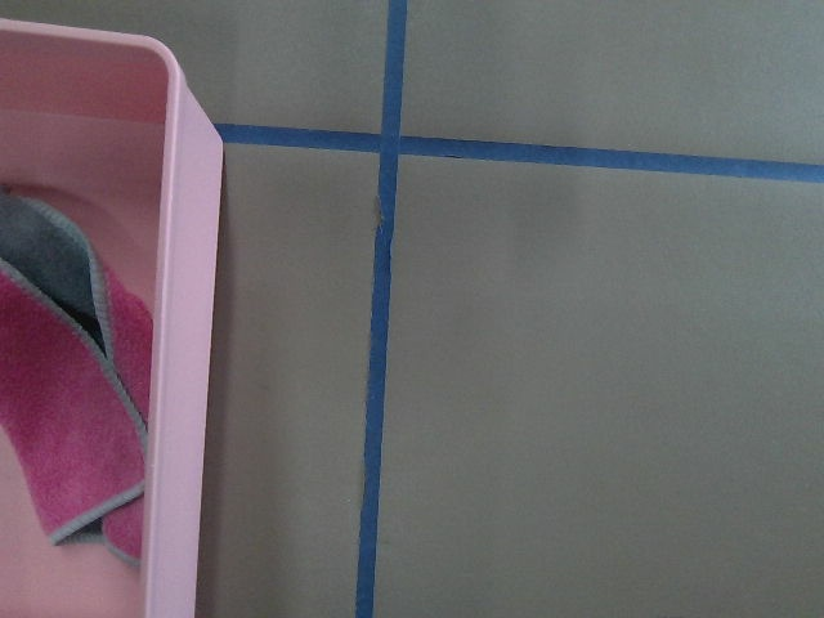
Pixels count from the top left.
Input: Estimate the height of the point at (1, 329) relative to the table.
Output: 0.028 m
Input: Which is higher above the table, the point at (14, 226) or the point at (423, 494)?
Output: the point at (14, 226)
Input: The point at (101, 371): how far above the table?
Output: 0.020 m
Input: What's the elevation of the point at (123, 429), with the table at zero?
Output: 0.018 m
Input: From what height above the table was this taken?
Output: 0.339 m
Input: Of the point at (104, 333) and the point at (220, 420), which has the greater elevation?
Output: the point at (104, 333)
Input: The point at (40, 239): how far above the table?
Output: 0.029 m
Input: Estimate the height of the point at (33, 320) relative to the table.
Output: 0.029 m
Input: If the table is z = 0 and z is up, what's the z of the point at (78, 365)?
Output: 0.020 m
